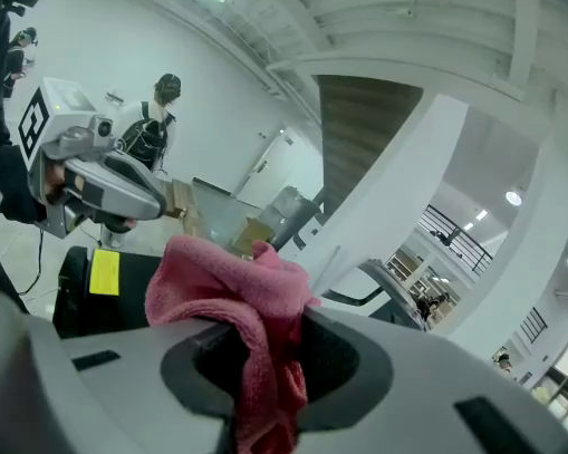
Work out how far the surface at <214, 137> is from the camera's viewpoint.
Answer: Roughly 2.81 m from the viewpoint.
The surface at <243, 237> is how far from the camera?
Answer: Maybe 2.23 m.
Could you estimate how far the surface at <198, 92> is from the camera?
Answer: Its depth is about 2.13 m.
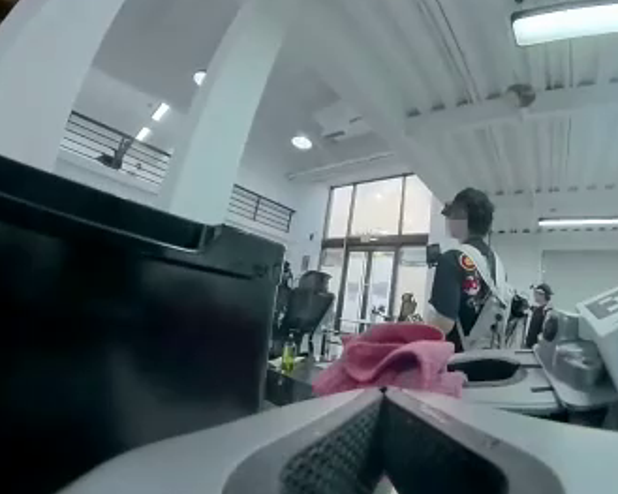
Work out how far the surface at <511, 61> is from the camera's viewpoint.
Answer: Roughly 1.46 m from the viewpoint.
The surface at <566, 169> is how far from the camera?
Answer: Maybe 2.31 m.
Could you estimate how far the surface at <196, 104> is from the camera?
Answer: Its depth is about 1.21 m.
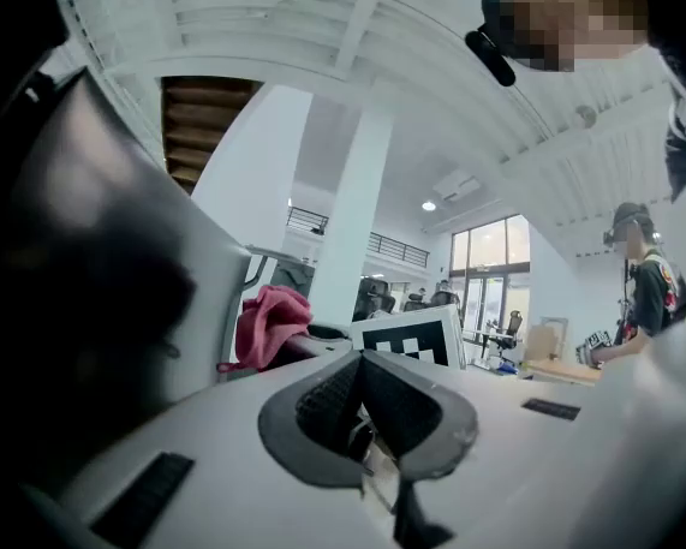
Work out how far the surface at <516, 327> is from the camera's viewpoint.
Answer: Roughly 2.89 m from the viewpoint.
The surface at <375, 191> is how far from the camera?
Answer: Maybe 0.95 m.
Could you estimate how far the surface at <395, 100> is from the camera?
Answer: Its depth is about 1.05 m.
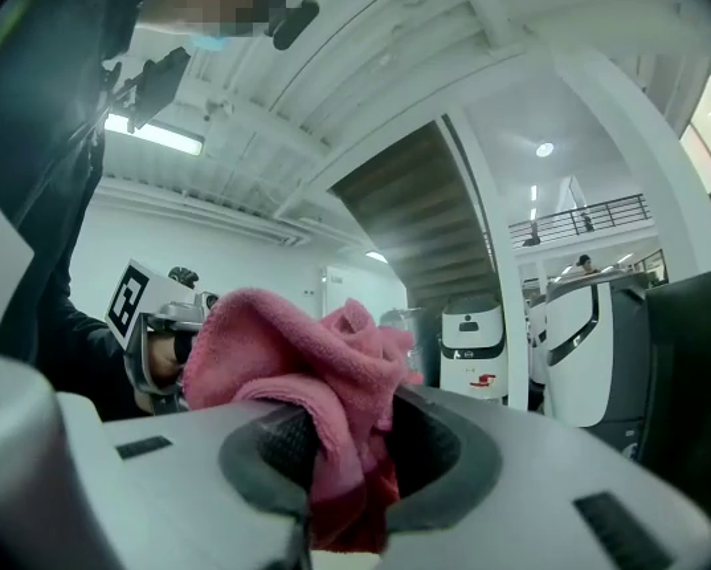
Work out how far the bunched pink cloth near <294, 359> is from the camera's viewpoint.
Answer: Roughly 0.10 m from the viewpoint.
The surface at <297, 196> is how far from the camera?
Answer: Maybe 2.14 m.
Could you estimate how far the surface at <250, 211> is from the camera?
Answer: Its depth is about 2.63 m.
